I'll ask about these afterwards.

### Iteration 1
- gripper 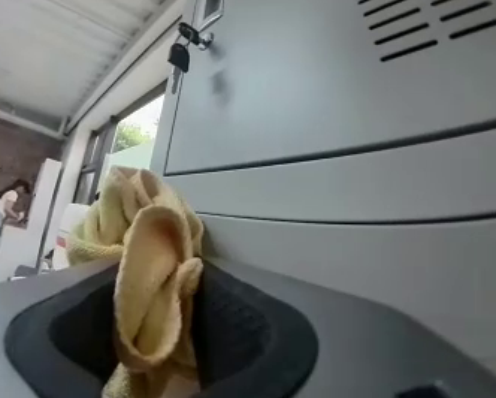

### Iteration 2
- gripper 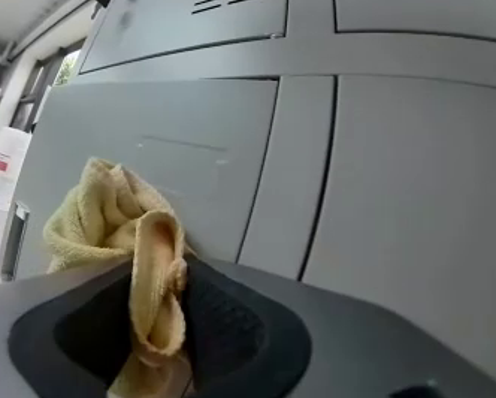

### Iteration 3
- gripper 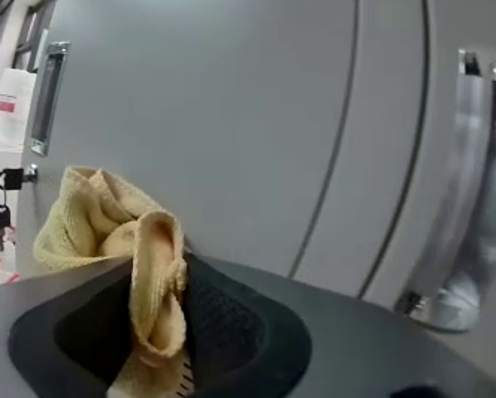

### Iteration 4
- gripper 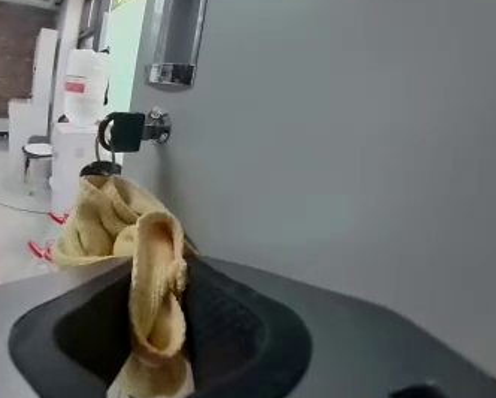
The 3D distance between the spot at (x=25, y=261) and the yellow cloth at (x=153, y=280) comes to 193.9 cm.
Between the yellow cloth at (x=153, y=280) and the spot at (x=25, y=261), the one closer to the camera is the yellow cloth at (x=153, y=280).
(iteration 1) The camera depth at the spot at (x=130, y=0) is 115.4 cm.
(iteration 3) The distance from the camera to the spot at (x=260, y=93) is 9.7 cm.
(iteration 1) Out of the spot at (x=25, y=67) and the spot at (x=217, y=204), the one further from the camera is the spot at (x=25, y=67).
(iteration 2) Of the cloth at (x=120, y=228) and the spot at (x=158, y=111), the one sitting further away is the spot at (x=158, y=111).
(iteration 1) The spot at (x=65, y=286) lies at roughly 6.0 cm from the camera.
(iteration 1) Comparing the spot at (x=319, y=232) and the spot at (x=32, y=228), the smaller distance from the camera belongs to the spot at (x=319, y=232).
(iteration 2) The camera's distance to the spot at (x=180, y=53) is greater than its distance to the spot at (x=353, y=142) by 4.1 cm.
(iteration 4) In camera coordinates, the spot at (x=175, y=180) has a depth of 12.5 cm.
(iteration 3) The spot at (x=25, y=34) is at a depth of 158.7 cm.
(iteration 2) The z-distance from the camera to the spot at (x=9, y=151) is 82.3 cm.
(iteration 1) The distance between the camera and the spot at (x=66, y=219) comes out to 112.3 cm.
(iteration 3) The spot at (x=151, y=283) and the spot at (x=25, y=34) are 408.0 cm apart.
